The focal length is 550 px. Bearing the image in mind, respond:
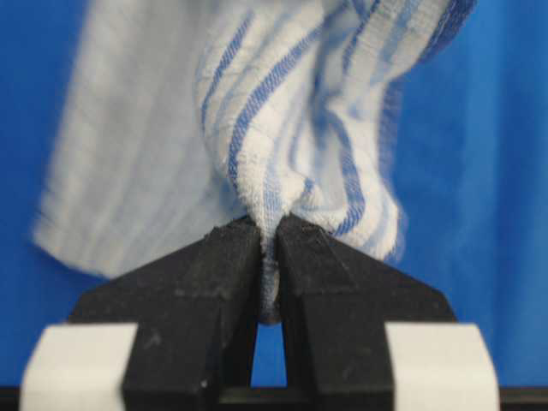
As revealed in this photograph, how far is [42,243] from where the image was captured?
0.28 meters

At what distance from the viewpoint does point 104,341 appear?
7.7 cm

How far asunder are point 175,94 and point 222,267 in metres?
0.19

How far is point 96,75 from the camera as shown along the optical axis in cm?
29.0

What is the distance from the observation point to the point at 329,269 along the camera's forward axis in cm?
10.4

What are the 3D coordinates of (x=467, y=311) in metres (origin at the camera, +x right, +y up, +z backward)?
(0.104, -0.056, -0.276)

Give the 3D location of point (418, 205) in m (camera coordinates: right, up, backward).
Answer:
(0.081, -0.002, -0.286)

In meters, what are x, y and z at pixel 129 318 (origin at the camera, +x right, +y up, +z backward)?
(-0.022, -0.019, -0.087)

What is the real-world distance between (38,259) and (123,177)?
0.06 m

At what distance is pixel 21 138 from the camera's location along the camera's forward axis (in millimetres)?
286

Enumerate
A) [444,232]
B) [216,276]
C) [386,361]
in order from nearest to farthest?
[386,361]
[216,276]
[444,232]

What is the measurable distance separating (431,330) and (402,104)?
23.6 cm

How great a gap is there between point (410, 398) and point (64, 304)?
0.24 meters

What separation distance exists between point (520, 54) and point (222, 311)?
27.9 cm

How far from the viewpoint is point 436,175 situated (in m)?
0.29

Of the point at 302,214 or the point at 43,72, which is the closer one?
the point at 302,214

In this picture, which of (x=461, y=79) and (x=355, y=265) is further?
(x=461, y=79)

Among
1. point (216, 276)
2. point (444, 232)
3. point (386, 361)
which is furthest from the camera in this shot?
point (444, 232)

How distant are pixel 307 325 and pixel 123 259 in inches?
8.03

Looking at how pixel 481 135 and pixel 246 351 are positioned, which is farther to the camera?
pixel 481 135

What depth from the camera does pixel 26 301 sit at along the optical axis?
0.28m

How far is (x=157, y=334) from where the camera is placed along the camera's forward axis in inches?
3.23

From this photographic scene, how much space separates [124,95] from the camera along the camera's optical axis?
0.29 m
